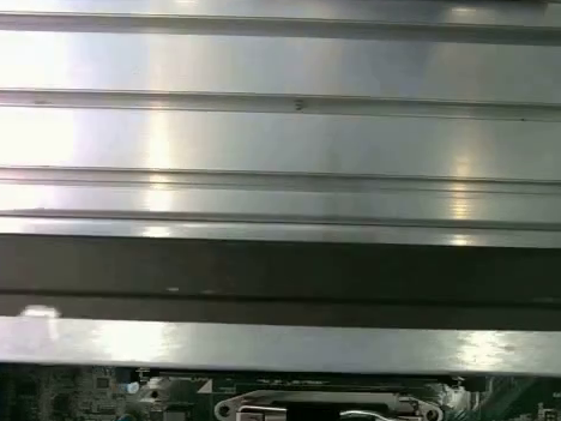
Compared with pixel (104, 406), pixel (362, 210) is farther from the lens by 4 cm.
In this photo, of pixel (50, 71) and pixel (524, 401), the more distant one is pixel (50, 71).
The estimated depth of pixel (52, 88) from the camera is 25 cm.
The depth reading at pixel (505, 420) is 21 cm.
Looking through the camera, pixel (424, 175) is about 25 cm away.
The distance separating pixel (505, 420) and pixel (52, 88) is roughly 27 cm.
